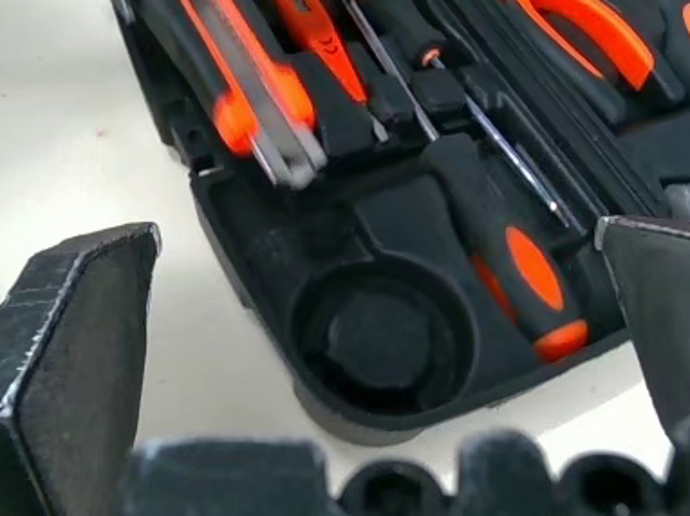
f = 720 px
Input: I'm trying to tell which is farther from the camera, point x=109, y=119 or point x=309, y=166. Reply in plain English.
Output: I think point x=109, y=119.
Input: If you stretched a string from point x=374, y=221 straight to point x=132, y=74, how long would it be? Answer in cm. Reply in plain English.
Output: Estimated: 12 cm.
Input: Depth to point x=662, y=311, please. Answer in cm. Reply in plain English.
Output: Approximately 9 cm.
